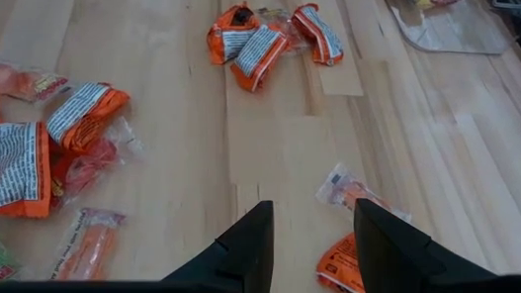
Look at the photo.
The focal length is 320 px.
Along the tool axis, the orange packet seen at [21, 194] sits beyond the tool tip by 0.077m.
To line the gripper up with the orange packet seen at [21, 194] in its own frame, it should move 0.165m left and 0.033m down.
